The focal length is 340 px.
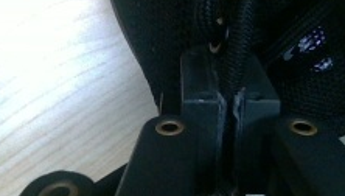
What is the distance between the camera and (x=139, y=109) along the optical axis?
0.180 meters

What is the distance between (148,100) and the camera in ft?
0.591

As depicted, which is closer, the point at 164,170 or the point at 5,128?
the point at 164,170

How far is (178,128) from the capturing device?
78 mm

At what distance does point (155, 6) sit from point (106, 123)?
71 millimetres

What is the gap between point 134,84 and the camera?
181 millimetres

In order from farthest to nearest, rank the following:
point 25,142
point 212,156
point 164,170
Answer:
1. point 25,142
2. point 212,156
3. point 164,170

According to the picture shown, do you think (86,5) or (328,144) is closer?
(328,144)

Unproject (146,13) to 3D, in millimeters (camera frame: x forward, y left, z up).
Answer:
(149, 11, 38)

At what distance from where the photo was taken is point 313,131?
0.244ft

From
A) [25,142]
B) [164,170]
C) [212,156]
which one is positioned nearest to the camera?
[164,170]

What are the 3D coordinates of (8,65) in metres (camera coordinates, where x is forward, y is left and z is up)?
(0.188, 0.090, 0.018)

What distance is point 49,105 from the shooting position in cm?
18.4

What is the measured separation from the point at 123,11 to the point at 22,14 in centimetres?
6.6

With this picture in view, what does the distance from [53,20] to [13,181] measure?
0.287 feet

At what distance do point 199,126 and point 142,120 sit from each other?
9.9 cm

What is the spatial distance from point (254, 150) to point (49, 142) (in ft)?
0.429

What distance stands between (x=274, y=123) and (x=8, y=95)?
15.7 cm

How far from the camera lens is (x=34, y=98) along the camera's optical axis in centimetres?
18.5

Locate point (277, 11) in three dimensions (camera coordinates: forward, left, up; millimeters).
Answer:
(105, -34, 28)

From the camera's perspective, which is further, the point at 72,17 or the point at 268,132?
the point at 72,17

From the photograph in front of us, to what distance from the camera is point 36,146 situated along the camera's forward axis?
0.600ft

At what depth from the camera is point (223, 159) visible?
0.287ft
